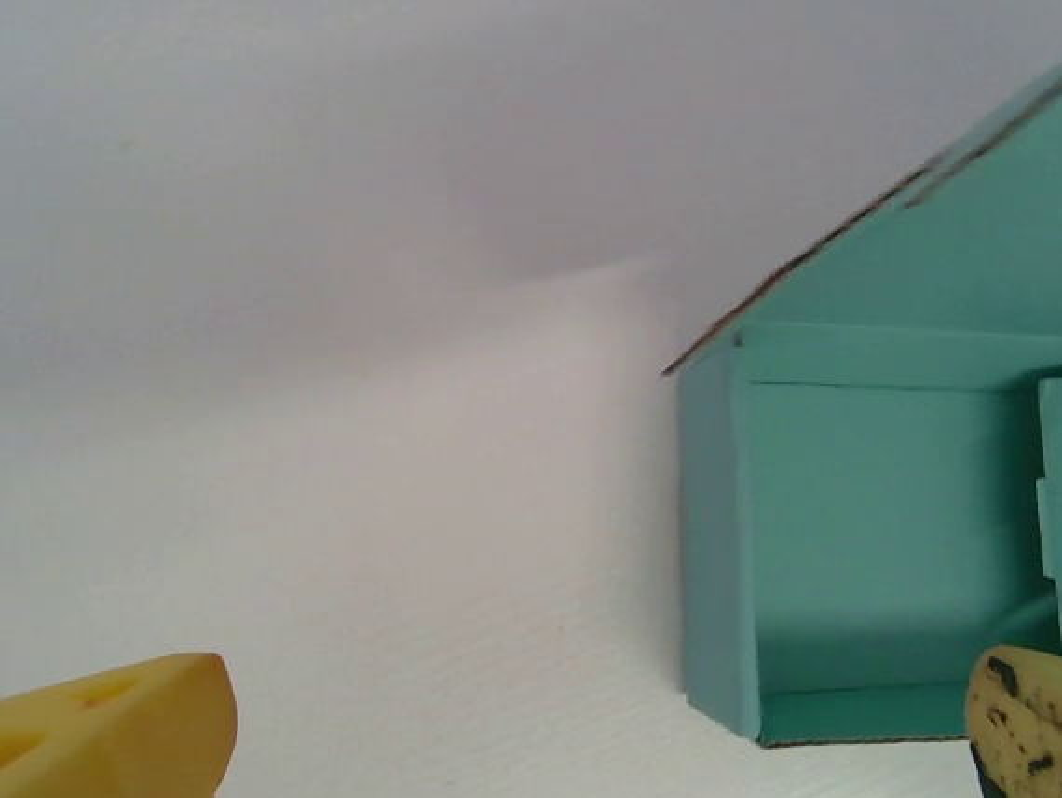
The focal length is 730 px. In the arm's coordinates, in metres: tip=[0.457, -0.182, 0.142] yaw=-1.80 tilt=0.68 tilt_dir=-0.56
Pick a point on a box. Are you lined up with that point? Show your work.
Box: pixel (878, 528)
Going straight down, the gripper lands at: (496, 612)
Error right in the image ≈ 0.126 m
Error up in the image ≈ 0.025 m
Image right, in the arm's axes = (cos(yaw), sin(yaw)) = (cos(-1.80), sin(-1.80)) = (-0.227, -0.974)
Image up, in the arm's axes = (-sin(yaw), cos(yaw)) = (0.974, -0.227)
Move = error right × image right + error up × image up = 0.126 × (-0.227, -0.974) + 0.025 × (0.974, -0.227) = (-0.004, -0.128) m
New position = tip + move = (0.457, -0.182) + (-0.004, -0.128) = (0.453, -0.310) m
Distance to move = √((-0.004)² + (-0.128)²) = 0.128 m
Lined up (within 0.02 m)? 0.128 ≥ 0.02, so no
